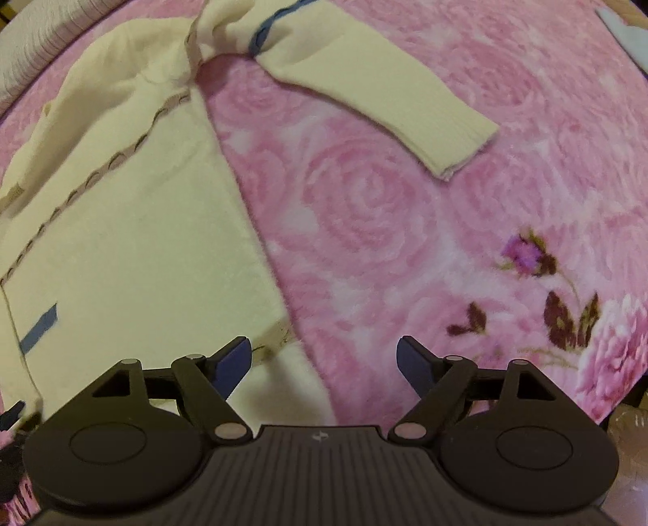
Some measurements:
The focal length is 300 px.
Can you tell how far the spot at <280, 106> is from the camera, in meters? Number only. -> 0.234
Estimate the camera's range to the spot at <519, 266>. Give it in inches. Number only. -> 7.7
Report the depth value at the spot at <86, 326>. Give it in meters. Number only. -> 0.211
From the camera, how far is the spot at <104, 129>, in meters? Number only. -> 0.250
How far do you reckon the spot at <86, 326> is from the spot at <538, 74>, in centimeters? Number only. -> 53.6
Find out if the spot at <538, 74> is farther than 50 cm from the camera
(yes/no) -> no
